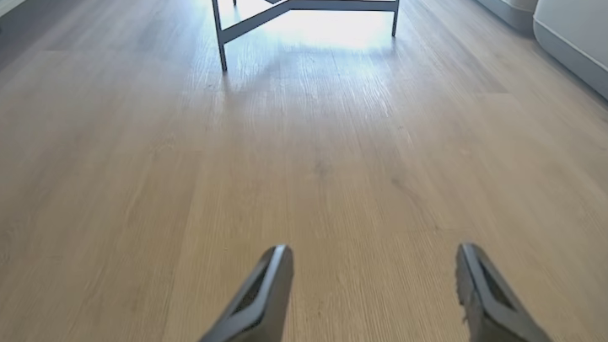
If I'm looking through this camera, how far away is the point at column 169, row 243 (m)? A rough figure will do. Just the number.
0.79
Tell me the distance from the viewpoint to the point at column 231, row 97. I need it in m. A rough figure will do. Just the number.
1.23
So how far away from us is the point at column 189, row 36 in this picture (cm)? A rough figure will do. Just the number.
159
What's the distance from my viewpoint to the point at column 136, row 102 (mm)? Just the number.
1212
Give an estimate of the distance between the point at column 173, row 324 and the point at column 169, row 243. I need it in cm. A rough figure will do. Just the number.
18
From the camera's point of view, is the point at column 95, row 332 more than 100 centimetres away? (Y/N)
N.
